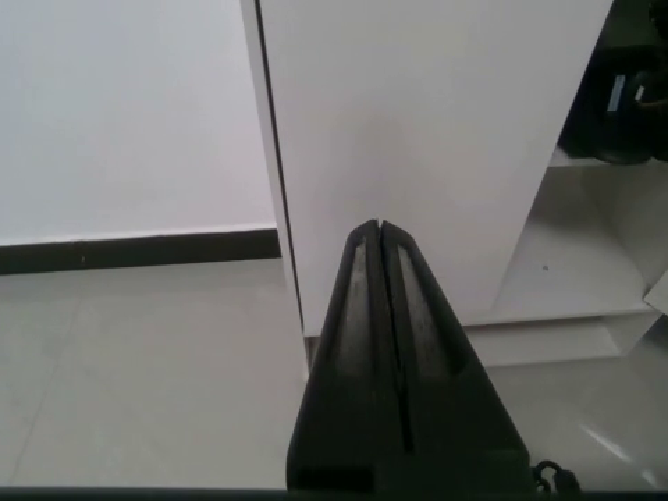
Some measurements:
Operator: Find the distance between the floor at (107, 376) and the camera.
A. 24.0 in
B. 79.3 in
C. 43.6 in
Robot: A. 24.0 in
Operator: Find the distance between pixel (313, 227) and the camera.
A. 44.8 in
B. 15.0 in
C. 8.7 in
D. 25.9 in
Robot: B. 15.0 in
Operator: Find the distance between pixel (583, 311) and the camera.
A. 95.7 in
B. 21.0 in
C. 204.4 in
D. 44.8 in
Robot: B. 21.0 in
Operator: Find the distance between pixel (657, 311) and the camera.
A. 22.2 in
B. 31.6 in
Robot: A. 22.2 in
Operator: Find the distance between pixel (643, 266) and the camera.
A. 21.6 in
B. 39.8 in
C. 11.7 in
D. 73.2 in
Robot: A. 21.6 in
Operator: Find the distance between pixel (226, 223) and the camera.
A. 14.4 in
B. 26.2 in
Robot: B. 26.2 in
